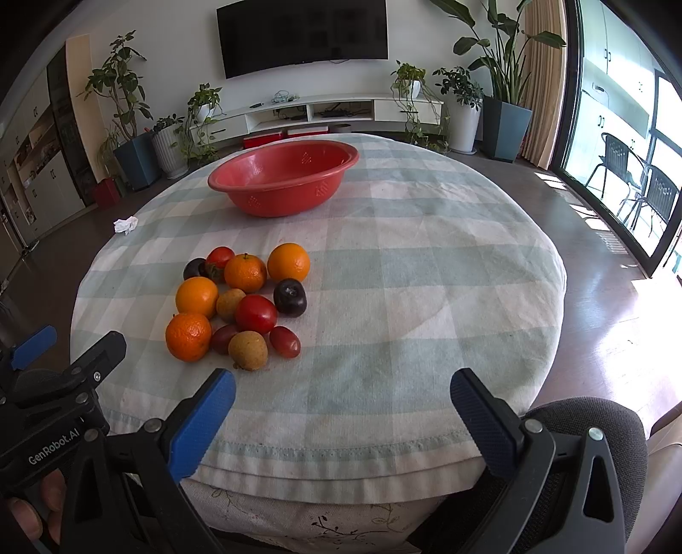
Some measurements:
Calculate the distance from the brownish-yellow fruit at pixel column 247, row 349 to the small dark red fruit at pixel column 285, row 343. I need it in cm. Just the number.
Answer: 2.6
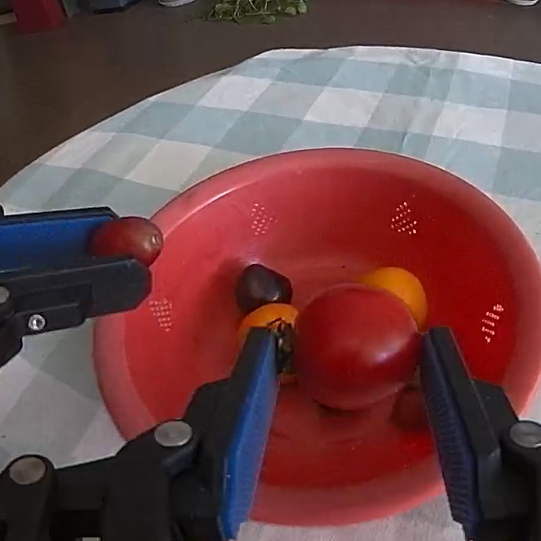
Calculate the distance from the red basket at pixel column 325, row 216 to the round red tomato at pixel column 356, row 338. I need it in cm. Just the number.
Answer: 17.4
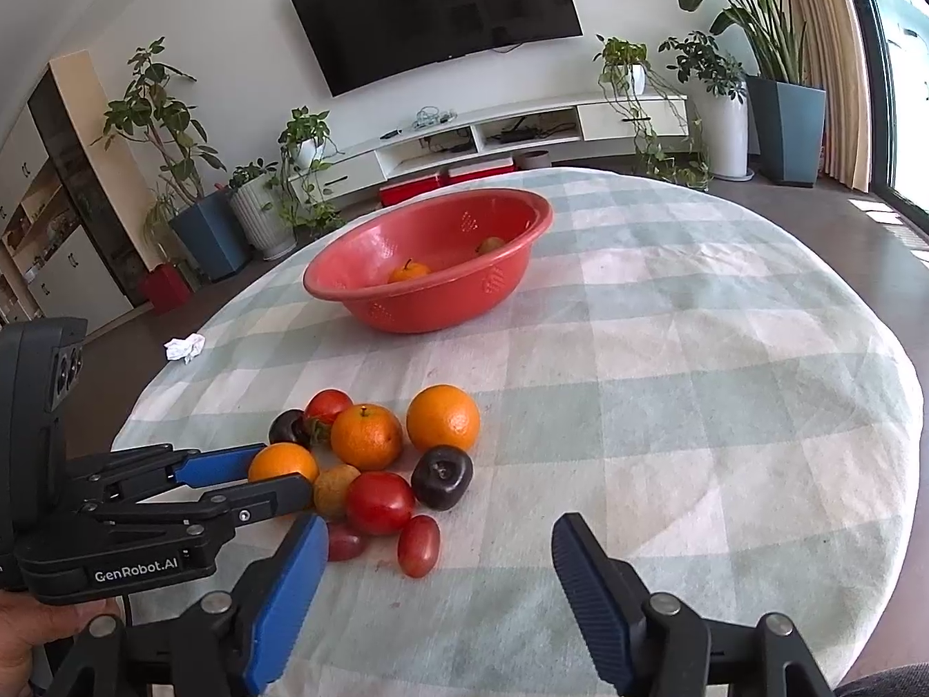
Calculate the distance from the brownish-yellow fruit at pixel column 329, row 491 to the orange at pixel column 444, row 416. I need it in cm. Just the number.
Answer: 6.6
